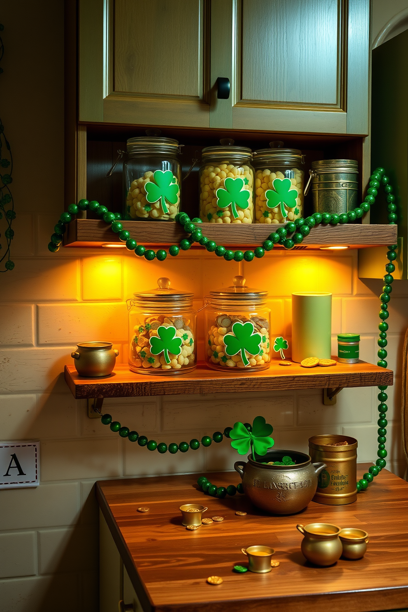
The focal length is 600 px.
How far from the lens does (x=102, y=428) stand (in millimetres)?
1691

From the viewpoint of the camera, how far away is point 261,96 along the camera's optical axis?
4.68 ft

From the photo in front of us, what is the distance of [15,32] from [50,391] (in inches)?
37.8

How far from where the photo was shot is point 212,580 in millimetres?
1138

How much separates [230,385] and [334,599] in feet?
1.75

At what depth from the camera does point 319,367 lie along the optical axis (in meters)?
1.60

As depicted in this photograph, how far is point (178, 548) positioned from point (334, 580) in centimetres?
34

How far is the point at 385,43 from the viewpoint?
164cm

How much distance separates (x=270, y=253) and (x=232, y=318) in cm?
33

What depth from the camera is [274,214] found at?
147 cm

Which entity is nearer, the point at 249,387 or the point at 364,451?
the point at 249,387

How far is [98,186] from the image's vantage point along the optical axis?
1603 mm

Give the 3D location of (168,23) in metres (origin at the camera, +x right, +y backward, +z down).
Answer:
(-0.08, -1.37, -0.65)

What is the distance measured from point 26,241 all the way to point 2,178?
17 centimetres

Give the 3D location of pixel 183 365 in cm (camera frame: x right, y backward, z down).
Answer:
(-5, -150, 15)

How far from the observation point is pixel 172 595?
109 centimetres

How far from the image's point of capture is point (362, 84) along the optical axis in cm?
148

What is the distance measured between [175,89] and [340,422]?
1099 millimetres

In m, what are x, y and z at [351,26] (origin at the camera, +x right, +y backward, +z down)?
(0.36, -1.47, -0.69)

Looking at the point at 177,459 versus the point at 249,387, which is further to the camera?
the point at 177,459
